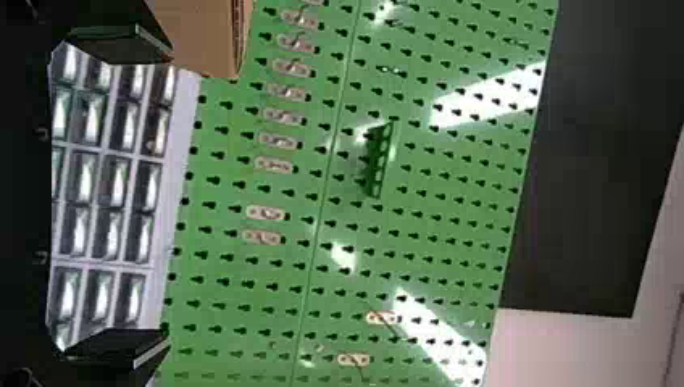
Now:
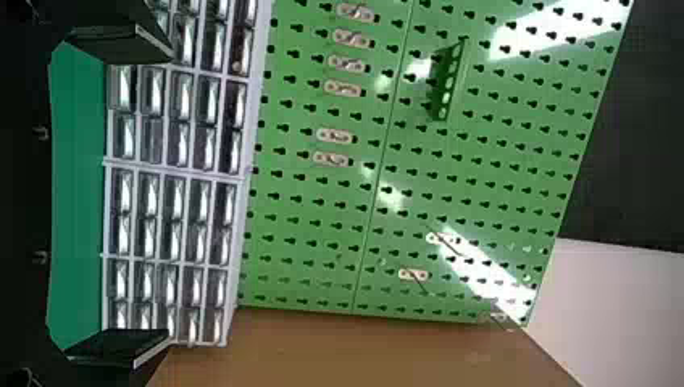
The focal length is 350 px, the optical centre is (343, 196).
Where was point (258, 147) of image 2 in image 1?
[181, 226]
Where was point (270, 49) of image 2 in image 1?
[197, 124]
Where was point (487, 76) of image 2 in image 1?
[419, 153]
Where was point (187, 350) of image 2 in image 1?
out of view
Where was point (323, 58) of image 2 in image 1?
[253, 135]
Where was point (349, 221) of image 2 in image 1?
[282, 304]
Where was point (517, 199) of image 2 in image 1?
[455, 272]
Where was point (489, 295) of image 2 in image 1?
[436, 376]
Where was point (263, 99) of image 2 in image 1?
[188, 175]
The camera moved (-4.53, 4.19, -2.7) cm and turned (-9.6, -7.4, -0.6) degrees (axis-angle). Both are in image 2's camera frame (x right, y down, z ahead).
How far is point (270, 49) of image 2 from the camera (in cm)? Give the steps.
Same point in image 1: (197, 124)
Lens distortion: small
With the camera's turn undone = (197, 124) rotated by (9.6, 7.4, 0.6) degrees = (243, 63)
Parallax in x = 243 − 270 = -27 px
Pixels from centre = 243 − 343 = -100 px
Depth = (focal length × move right − pixels from centre × move ahead) ÷ parallax = (350 × (-4.53) − (-100) × (-2.7)) ÷ (-27) = (-1585.5 − 270) ÷ (-27) = -1855.5 ÷ (-27) = 68.7 cm
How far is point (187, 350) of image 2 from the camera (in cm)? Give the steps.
Same point in image 1: out of view, so can't triangulate
Depth ≈ 64.5 cm
